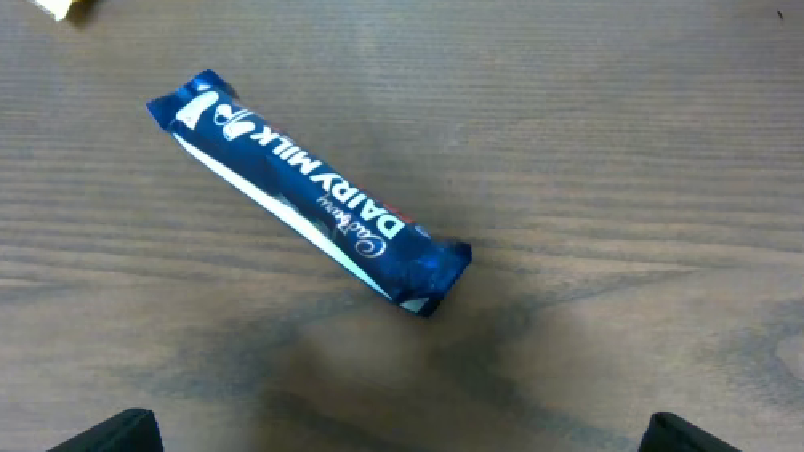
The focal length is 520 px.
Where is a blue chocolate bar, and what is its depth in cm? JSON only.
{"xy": [412, 265], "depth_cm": 19.1}
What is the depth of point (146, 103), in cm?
24.5
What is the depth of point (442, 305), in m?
0.206
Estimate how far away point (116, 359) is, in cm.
19.7
